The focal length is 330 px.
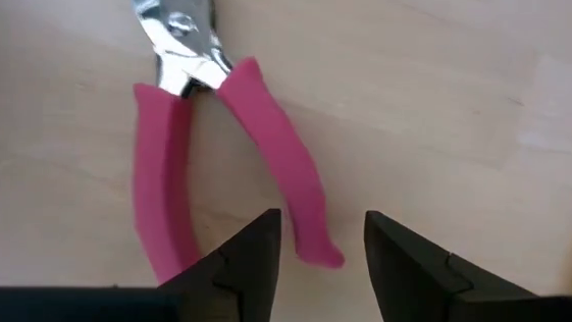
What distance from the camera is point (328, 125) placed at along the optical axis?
0.12 meters

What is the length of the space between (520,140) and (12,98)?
19.0 centimetres

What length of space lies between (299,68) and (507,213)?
0.10 m

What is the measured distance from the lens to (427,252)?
0.07 meters

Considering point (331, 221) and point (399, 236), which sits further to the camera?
point (331, 221)

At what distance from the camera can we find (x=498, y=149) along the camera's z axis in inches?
4.91

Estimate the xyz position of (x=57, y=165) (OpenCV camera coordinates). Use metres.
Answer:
(-0.084, 0.002, 0.121)

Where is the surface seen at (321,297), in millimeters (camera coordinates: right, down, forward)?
(14, 53, 126)

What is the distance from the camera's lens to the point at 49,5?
11.8 centimetres

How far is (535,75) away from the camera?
0.405ft

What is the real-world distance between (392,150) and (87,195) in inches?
4.52

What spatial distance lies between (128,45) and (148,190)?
0.177 ft

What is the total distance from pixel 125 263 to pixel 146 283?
1.1 cm

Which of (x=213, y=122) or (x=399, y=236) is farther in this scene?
(x=213, y=122)

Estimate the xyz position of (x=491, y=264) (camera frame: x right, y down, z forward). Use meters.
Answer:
(0.081, 0.041, 0.127)

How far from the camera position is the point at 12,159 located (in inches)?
4.76

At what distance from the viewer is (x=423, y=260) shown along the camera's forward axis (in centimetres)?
7.0

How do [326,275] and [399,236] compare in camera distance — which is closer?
[399,236]

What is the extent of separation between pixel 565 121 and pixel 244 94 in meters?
0.12

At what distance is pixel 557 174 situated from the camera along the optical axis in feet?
0.41

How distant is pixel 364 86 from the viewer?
12.2 cm
